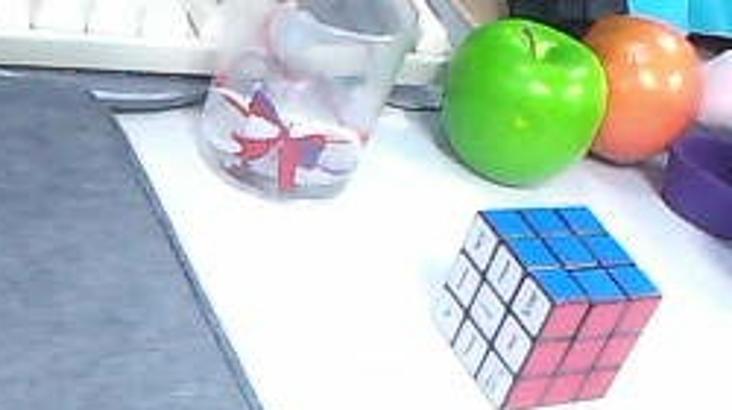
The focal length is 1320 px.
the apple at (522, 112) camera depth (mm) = 626
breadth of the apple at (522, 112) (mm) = 75
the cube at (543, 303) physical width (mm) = 78
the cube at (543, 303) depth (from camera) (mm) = 488
